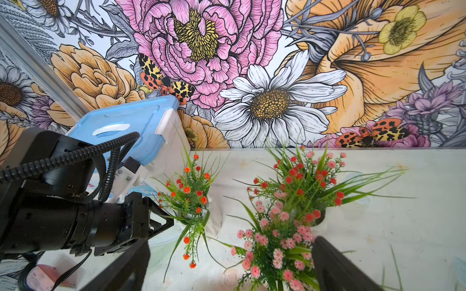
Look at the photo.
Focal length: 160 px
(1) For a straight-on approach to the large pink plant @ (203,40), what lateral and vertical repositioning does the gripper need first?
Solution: left: 5.8 cm and up: 13.1 cm
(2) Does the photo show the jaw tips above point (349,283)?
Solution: yes
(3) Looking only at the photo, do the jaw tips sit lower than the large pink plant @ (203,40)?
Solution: yes
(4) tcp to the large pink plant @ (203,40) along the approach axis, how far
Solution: 34.6 cm
